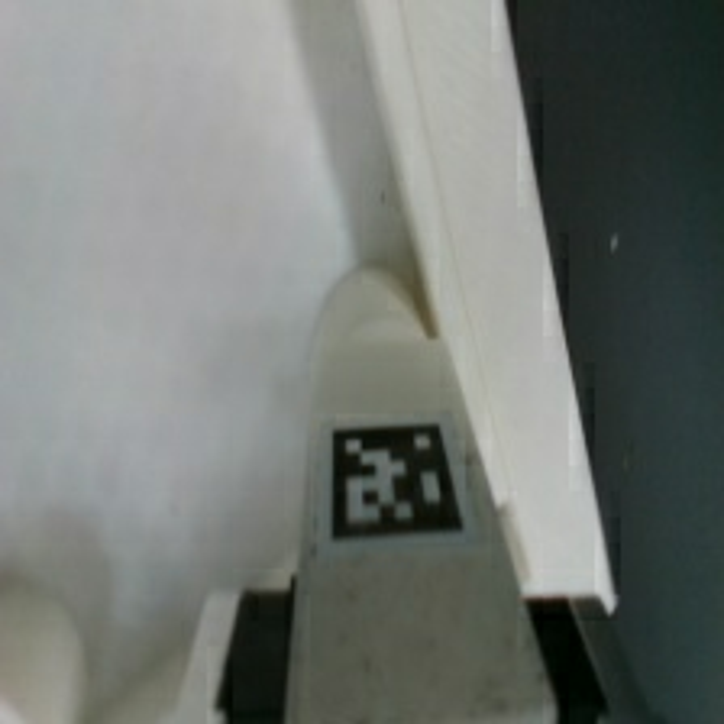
[request] Is the separation between point (347, 163) and the camera under 80 mm? Write 1 for yes and 0 for no.
[reply] 0
[request] Roughly how far is point (218, 137) from point (696, 279) in the actual scene, in millimeters? Leave out the unit.
[reply] 145
[request] How far away from the viewer does point (218, 137) sit, in millimeters? Leave out the unit.
[reply] 133
[request] Please determine whether point (266, 418) is closer to the camera than point (515, 389). Write 1 for yes and 0 for no.
[reply] 0
[request] Which one is more in the foreground, point (696, 279) or point (525, 185)?
[reply] point (525, 185)
[request] Tell me how far into the scene point (693, 509) sits, measured from the camera. Use millimeters. Leave out the unit.
[reply] 176
